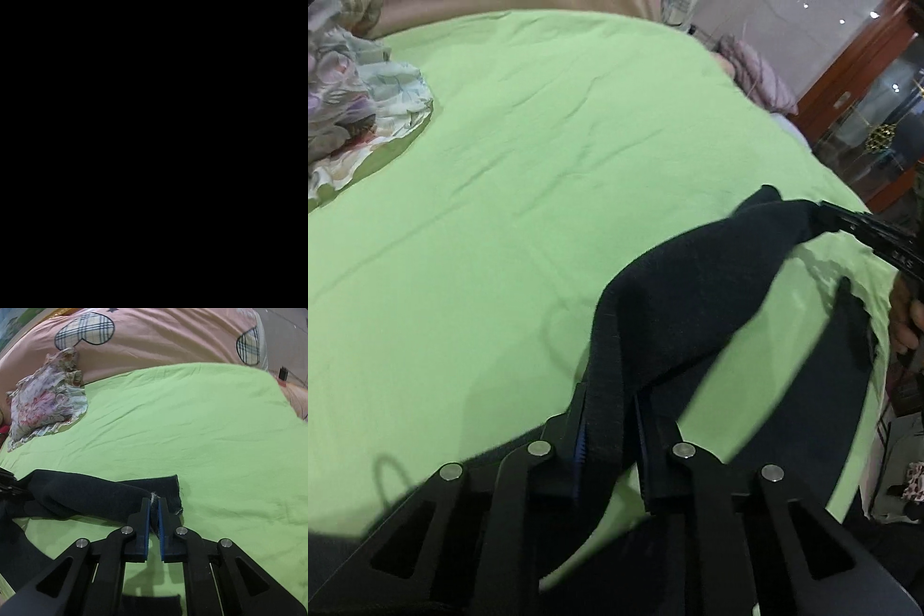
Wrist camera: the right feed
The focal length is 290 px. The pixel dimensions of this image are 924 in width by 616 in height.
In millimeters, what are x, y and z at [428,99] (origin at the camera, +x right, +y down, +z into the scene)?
(-139, -157, 142)

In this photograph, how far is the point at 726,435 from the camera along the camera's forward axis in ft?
0.52

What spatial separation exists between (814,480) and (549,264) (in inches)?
9.86

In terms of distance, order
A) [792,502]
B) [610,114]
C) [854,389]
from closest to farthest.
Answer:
[792,502]
[854,389]
[610,114]

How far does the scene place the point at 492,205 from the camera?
0.19 m

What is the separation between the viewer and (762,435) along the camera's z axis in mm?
162

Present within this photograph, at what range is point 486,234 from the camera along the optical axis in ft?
0.60

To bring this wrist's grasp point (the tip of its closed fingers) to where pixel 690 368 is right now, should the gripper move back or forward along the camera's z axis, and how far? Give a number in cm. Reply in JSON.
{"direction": "forward", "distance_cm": 3.1}

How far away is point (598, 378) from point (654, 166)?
0.21 meters

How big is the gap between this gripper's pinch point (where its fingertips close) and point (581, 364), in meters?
0.04

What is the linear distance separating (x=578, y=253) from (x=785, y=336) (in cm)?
16.5

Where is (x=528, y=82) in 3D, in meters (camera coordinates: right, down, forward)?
(-0.088, -0.231, 0.223)

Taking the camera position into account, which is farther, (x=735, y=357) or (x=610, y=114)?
(x=610, y=114)

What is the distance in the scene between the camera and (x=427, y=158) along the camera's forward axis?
0.571 feet

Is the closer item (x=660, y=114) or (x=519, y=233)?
(x=519, y=233)

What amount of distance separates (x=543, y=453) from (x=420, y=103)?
23.8 centimetres

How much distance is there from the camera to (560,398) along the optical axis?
15.8cm

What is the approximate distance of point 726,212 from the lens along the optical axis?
0.770ft

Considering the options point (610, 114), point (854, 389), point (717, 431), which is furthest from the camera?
point (610, 114)

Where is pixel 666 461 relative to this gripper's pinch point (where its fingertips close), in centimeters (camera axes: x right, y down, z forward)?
(1.5, 0.4, -5.6)

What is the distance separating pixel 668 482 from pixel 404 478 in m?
0.15

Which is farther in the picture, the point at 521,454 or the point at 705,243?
the point at 705,243

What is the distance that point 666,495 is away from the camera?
0.06 meters

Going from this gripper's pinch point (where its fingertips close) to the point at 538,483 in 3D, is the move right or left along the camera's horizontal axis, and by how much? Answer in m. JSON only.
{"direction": "left", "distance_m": 0.019}

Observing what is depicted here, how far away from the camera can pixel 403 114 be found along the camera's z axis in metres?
0.13

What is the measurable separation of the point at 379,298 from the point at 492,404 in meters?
0.10

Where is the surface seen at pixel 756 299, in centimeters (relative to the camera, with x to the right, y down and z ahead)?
(9.7, -0.7, 18.5)
